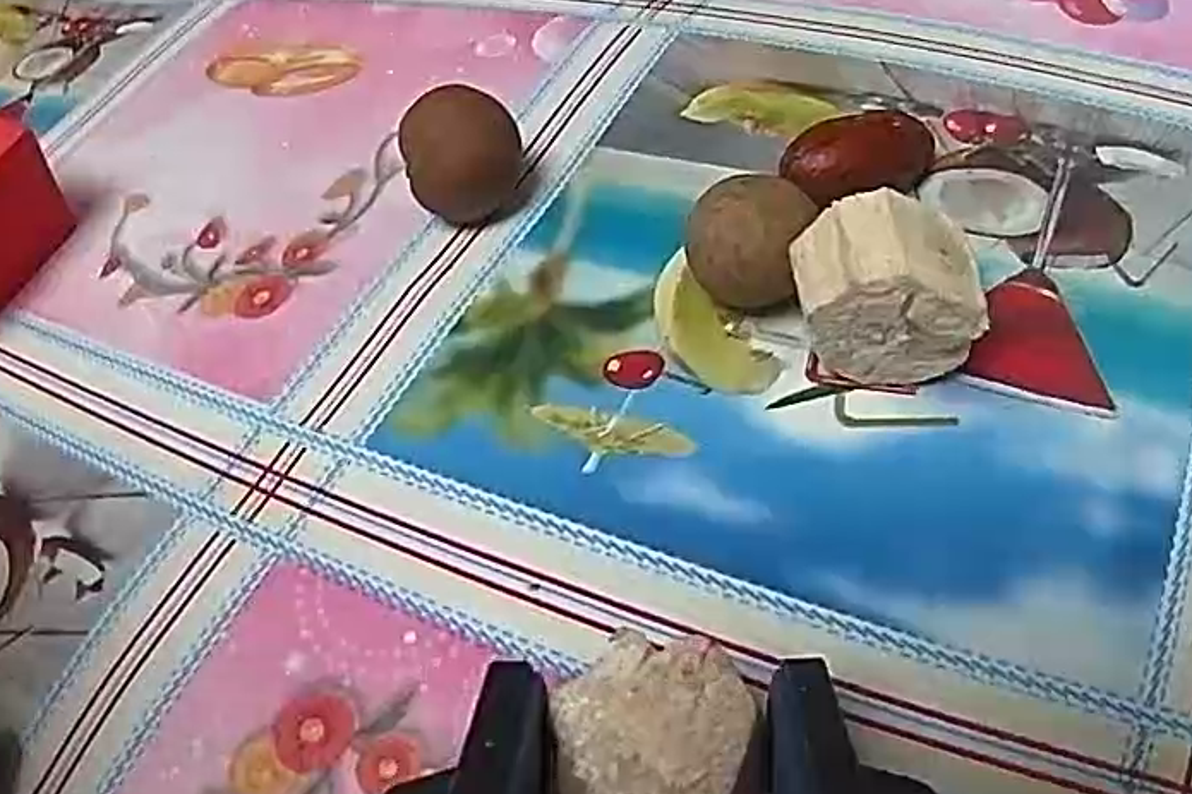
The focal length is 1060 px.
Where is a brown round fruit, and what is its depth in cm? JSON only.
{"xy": [460, 153], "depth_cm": 18.7}
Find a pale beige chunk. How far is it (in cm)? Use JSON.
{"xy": [654, 765], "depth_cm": 11.2}
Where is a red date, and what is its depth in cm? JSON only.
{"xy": [858, 153], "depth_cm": 17.8}
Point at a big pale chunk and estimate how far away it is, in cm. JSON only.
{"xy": [889, 292], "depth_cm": 14.4}
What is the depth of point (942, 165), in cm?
19.3
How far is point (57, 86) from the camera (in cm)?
27.6
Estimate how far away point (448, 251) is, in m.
0.195
